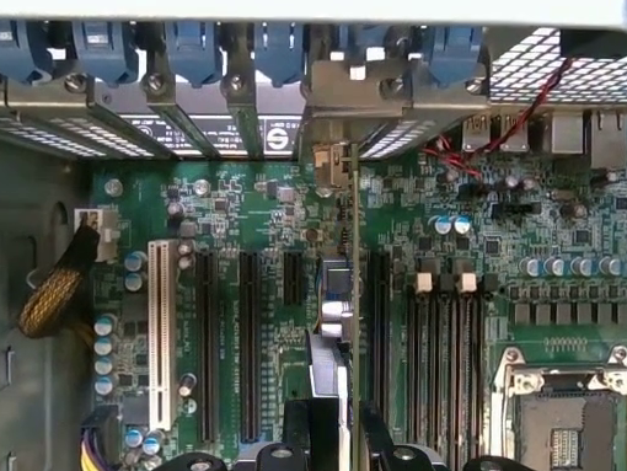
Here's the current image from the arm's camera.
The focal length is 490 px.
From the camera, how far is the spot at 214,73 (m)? ~0.112m
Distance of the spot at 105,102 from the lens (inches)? ~4.9in
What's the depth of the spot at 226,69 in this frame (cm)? ~11.8cm
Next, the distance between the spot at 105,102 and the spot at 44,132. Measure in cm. ~3.8cm
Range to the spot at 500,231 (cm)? ~24.1cm
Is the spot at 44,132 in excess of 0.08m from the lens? yes
